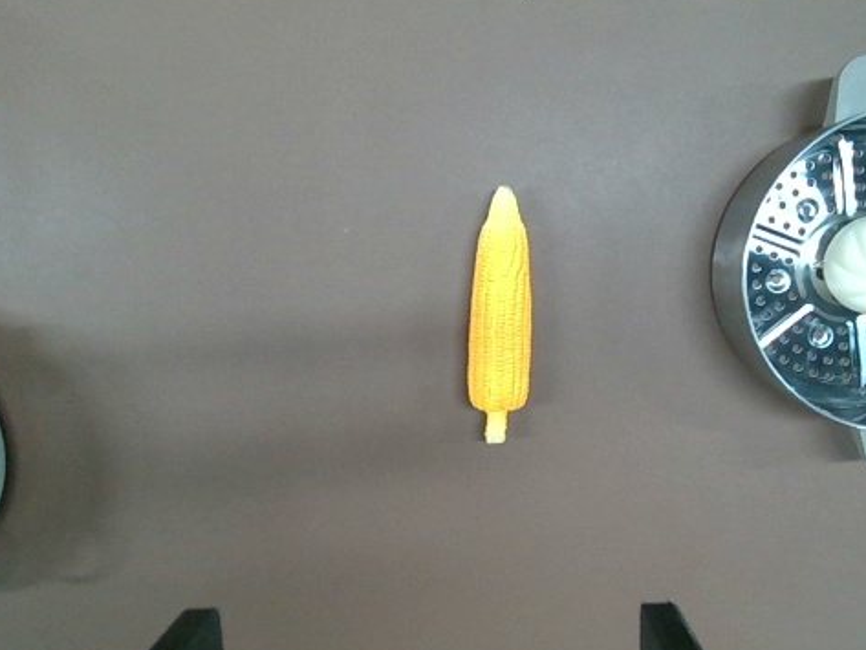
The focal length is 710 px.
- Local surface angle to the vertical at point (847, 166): 88 deg
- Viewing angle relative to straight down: 9 deg
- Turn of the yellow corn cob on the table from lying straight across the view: 89 deg
